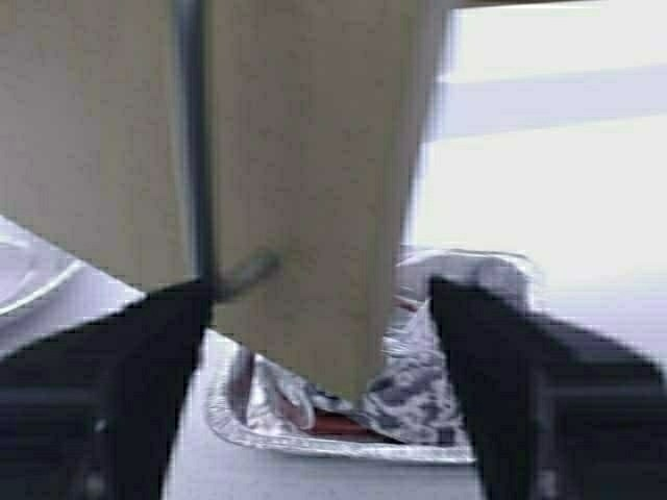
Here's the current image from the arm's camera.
1. From this vantage point, how far off is point x=444, y=113?
approximately 912 millimetres
2. Is point x=99, y=313 less than 300 millimetres from the camera? Reply YES or NO.
NO
3. Depth reading at point x=451, y=271?
approximately 653 millimetres
